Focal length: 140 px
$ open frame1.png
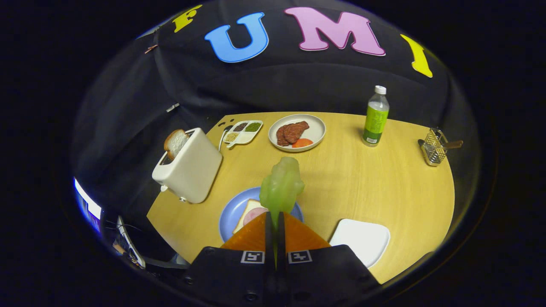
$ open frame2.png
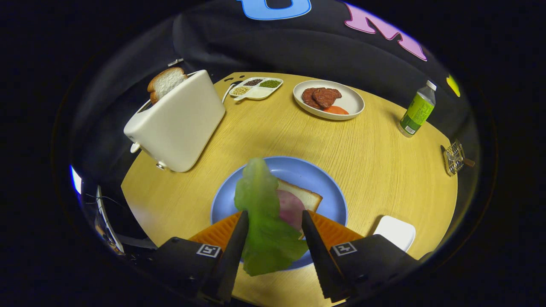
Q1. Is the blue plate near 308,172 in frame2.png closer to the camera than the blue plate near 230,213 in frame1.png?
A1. yes

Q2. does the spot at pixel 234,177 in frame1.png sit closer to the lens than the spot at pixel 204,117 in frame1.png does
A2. yes

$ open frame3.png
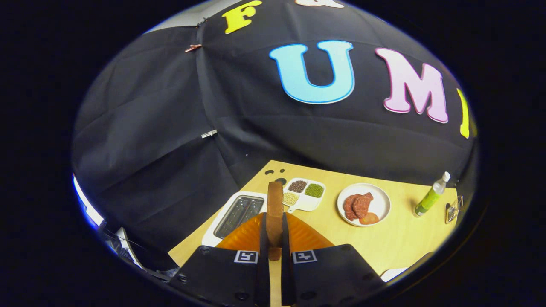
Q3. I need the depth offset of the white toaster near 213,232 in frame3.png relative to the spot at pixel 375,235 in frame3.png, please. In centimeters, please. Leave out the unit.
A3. -4.3

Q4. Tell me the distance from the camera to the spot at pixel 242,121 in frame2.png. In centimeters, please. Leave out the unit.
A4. 34.0

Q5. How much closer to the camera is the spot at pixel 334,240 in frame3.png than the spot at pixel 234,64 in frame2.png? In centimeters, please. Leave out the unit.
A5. 23.3

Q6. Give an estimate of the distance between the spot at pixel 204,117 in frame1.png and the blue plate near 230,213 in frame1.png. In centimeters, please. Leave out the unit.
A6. 88.1

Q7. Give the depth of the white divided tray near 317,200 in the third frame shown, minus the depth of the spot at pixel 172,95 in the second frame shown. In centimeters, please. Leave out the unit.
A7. 30.5

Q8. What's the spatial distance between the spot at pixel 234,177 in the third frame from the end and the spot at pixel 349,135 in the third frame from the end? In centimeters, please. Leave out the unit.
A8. 41.8

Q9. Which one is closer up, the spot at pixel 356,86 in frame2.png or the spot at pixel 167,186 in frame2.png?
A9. spot at pixel 167,186 in frame2.png

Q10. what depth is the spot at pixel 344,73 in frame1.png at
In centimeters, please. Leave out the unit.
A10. 41.5

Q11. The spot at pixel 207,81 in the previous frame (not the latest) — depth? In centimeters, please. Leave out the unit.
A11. 23.2

